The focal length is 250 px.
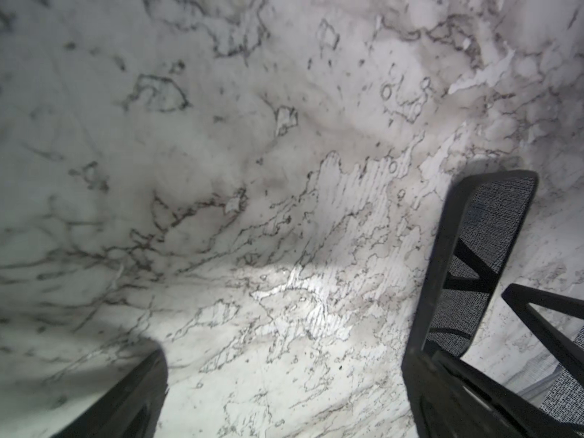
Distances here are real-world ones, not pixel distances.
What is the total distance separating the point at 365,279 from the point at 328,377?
64mm

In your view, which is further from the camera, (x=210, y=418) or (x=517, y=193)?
(x=517, y=193)

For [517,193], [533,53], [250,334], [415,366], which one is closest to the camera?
[415,366]

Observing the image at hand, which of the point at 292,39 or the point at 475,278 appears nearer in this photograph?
the point at 292,39

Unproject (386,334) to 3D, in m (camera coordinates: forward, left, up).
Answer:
(0.163, -0.062, -0.072)

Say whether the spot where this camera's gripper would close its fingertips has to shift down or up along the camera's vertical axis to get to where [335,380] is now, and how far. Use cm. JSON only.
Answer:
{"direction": "down", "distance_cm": 4.2}

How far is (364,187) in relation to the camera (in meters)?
0.113

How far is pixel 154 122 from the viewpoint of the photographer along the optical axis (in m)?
0.069

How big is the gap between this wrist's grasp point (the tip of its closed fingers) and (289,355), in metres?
0.036

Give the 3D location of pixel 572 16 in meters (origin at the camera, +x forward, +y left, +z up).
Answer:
(0.142, -0.153, 0.104)

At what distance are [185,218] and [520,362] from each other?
0.492m

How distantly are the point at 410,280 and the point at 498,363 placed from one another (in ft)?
0.879

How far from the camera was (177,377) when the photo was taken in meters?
0.099

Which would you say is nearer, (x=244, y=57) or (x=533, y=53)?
(x=244, y=57)

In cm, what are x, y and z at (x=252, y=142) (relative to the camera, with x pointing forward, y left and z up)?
(8.3, 1.3, 2.4)

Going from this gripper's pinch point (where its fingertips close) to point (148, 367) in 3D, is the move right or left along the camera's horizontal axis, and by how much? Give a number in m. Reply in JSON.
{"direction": "left", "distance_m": 0.047}

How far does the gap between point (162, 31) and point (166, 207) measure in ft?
0.147

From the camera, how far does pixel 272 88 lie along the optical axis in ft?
0.264

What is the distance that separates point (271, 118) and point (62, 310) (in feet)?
0.286

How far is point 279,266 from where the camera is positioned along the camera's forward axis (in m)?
0.105

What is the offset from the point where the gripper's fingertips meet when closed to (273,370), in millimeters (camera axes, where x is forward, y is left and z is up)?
(32, 5, -20)

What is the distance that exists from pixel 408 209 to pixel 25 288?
0.154 m

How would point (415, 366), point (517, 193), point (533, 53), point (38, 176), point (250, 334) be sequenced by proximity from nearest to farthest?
point (38, 176) < point (415, 366) < point (250, 334) < point (533, 53) < point (517, 193)

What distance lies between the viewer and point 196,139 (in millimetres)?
75

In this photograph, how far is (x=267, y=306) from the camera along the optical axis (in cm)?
10.9

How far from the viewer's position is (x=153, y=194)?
7.4cm

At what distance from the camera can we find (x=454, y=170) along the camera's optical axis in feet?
0.458
